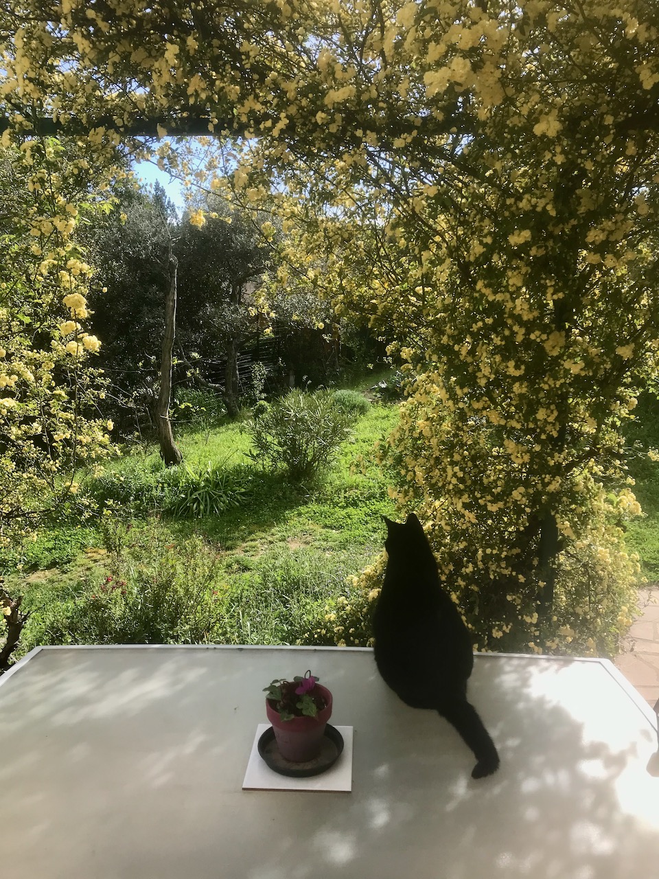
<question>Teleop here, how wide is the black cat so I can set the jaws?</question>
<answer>~159 mm</answer>
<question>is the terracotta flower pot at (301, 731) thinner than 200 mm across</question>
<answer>yes</answer>
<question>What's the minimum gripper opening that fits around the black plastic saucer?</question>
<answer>~128 mm</answer>
